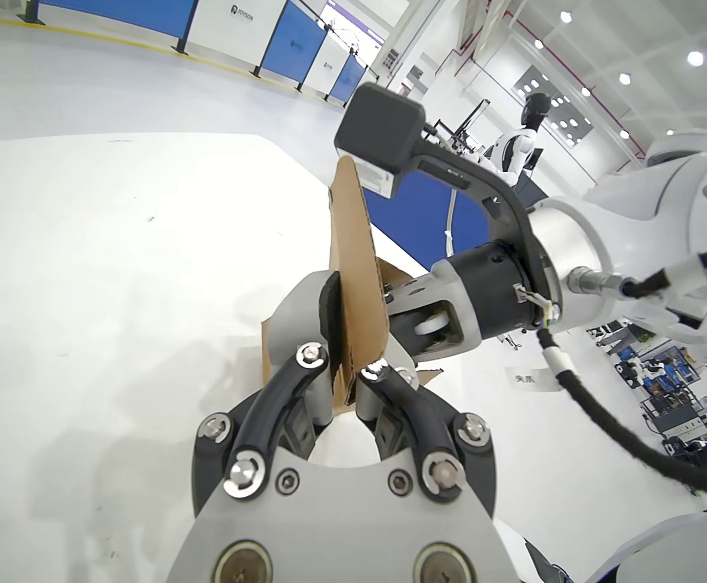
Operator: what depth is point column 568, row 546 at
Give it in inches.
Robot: The camera is 51.0 in from point column 568, row 546.
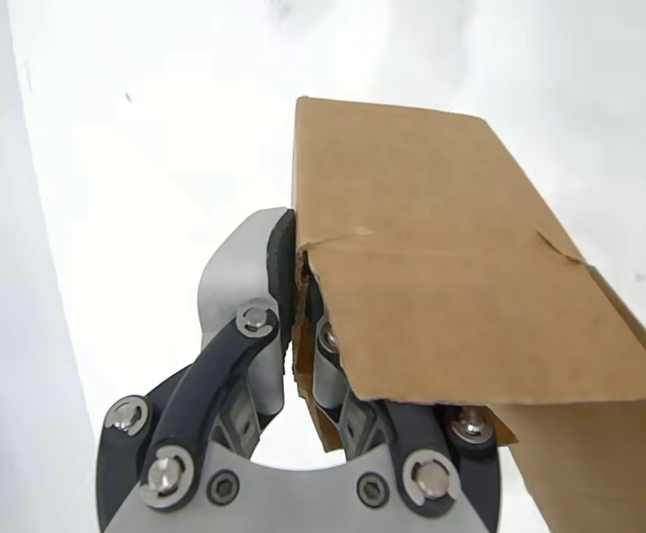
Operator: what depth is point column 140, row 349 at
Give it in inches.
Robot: The camera is 13.7 in from point column 140, row 349.
